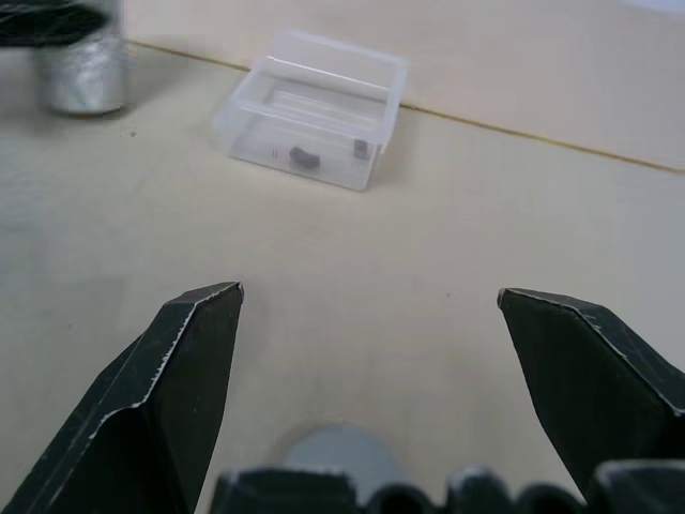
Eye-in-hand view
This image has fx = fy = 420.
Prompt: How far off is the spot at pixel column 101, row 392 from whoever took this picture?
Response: 2.3 in

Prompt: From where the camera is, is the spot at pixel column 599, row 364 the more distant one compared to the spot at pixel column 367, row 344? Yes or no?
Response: no

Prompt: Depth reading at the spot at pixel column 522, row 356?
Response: 3.7 in

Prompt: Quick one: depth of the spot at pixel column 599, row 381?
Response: 2.7 in

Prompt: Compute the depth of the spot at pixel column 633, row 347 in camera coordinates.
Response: 2.6 in

